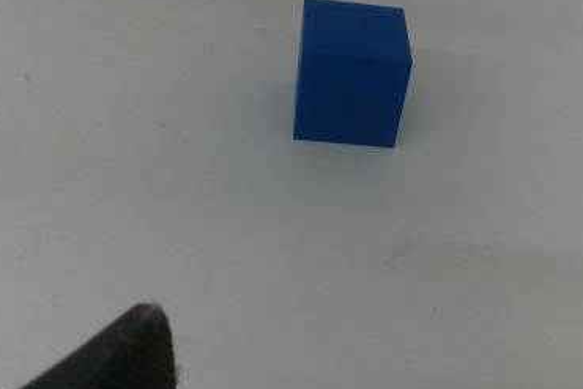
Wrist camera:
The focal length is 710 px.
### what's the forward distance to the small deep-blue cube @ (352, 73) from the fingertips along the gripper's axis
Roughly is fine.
23 centimeters.

